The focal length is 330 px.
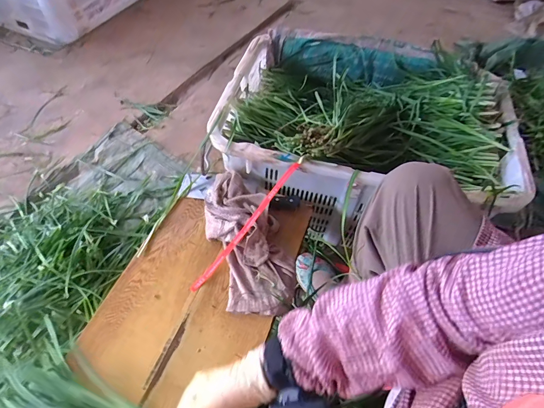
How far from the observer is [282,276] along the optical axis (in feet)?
2.14

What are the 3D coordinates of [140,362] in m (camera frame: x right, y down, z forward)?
(-0.218, 0.263, 0.551)

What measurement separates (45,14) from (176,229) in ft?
4.89

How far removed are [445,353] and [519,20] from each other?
7.061 feet

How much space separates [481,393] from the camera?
0.938 ft

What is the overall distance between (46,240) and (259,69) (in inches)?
30.27

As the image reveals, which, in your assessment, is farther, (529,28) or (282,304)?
(529,28)

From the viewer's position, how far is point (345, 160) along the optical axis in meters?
0.72

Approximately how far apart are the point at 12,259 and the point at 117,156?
45.6cm

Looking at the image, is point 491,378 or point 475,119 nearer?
point 491,378

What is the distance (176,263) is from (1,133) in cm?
101.5

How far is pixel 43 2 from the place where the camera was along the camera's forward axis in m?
1.49

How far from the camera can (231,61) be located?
1529 millimetres

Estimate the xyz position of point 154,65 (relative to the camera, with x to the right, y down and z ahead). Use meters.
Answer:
(-0.555, -0.651, 1.564)

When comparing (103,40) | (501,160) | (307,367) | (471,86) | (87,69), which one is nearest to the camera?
(307,367)

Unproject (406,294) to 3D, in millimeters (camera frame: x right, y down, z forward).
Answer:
(144, 96, 354)

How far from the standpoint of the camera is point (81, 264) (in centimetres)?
85.7

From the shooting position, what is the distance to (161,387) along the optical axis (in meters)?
0.53

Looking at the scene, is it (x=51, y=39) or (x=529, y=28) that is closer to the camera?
(x=51, y=39)

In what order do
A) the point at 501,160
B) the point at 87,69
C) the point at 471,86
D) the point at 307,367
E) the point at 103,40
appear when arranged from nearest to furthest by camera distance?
the point at 307,367, the point at 501,160, the point at 471,86, the point at 87,69, the point at 103,40

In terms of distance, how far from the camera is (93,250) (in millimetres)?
878

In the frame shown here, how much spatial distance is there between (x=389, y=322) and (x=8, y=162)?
51.26 inches

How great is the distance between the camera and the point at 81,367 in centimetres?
53.1
